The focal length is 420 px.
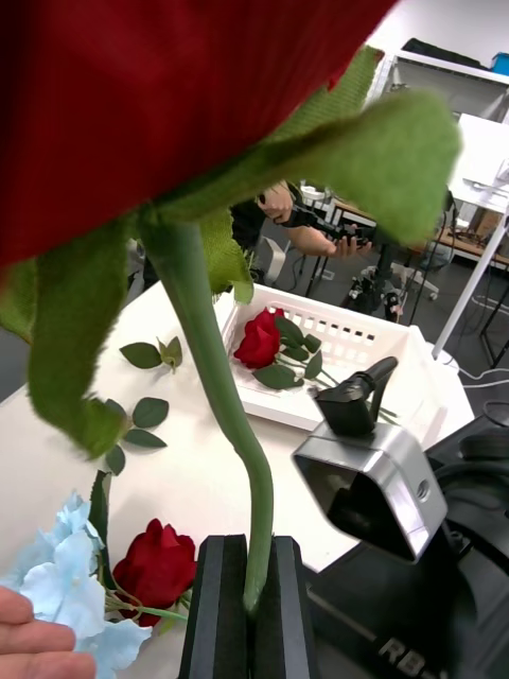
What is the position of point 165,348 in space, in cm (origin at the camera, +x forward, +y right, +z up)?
(71.4, -14.8, -1.5)

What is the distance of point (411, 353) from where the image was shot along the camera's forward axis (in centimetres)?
75.0

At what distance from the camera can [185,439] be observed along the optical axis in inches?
22.81

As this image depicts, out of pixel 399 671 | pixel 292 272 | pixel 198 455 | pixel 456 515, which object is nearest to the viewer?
pixel 399 671

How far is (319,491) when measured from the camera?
0.519ft

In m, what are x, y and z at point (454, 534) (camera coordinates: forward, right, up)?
(0.165, 0.081, -0.078)

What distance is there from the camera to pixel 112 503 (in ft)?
1.539

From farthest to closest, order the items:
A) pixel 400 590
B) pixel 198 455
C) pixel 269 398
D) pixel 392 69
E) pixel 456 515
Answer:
pixel 392 69 → pixel 269 398 → pixel 198 455 → pixel 456 515 → pixel 400 590

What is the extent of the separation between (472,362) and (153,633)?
290.4 centimetres

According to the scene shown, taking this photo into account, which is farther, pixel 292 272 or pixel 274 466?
pixel 292 272

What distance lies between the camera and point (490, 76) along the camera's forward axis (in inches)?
137.98

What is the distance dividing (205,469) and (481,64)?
14.880 feet

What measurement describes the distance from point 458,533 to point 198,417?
1.599 ft

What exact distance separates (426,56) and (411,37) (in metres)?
0.229

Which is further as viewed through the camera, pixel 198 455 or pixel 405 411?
pixel 405 411

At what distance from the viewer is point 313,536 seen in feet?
1.618

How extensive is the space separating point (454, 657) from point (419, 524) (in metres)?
0.041

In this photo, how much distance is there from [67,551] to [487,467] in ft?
0.906

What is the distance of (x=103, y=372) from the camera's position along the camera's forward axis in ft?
2.161

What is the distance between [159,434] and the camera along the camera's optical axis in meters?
0.576

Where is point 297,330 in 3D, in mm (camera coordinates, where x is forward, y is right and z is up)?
(747, 81, 17)

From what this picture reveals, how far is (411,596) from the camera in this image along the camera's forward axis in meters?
0.151
